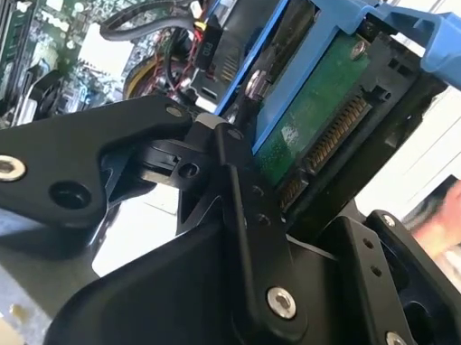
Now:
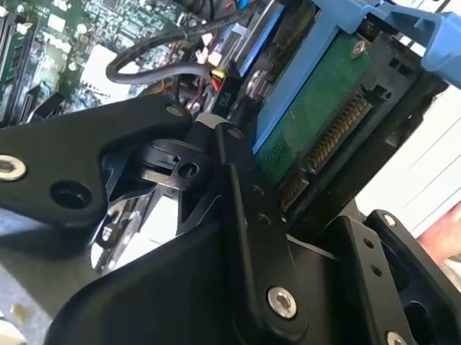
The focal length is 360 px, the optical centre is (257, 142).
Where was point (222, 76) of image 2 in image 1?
[204, 27]
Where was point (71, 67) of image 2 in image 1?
[69, 45]
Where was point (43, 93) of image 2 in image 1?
[42, 71]
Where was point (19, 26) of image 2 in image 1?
[19, 4]
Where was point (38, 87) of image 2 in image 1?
[37, 65]
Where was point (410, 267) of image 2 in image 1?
on the gripper
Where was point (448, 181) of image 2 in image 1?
[434, 159]
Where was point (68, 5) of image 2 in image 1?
out of view
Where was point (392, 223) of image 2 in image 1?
on the gripper
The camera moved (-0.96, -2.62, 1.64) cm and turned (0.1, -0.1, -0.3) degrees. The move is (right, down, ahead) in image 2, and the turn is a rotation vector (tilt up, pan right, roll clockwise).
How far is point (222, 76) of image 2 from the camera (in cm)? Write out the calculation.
In image 1: (204, 27)
Lens distortion: small
With the camera's turn undone = (204, 27) rotated by (-0.1, 0.1, 0.3) degrees = (205, 27)
Disparity in y = 27 - 76 = -49 px
Pixels from centre = 27 - 142 = -115 px
Depth = (focal length * move down - pixels from centre * move ahead) / disparity = (360 * (-2.62) - (-115) * 1.64) / (-49) = (-943.2 - (-188.6)) / (-49) = -754.6 / (-49) = 15.4 cm
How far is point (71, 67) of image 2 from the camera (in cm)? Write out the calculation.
In image 1: (69, 45)
Lens distortion: small
With the camera's turn undone = (69, 45) rotated by (-0.1, 0.1, 0.3) degrees = (70, 45)
Disparity in y = 45 - 67 = -22 px
Pixels from centre = 45 - 142 = -97 px
Depth = (focal length * move down - pixels from centre * move ahead) / disparity = (360 * (-2.62) - (-97) * 1.64) / (-22) = (-943.2 - (-159.08)) / (-22) = -784.12 / (-22) = 35.6 cm
